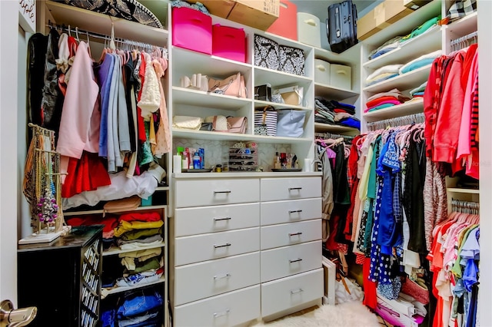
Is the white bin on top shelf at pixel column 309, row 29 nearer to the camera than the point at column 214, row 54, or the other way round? The point at column 214, row 54 sits closer.
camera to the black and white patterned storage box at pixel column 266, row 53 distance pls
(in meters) 2.084 meters.
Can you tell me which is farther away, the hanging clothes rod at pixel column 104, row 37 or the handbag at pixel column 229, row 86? the handbag
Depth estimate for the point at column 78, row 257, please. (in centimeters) 103.9 centimeters or so.
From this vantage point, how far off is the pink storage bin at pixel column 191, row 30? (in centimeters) That's 179.2 centimeters.
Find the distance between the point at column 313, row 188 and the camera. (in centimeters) Roughly 207.5 centimeters from the viewpoint.
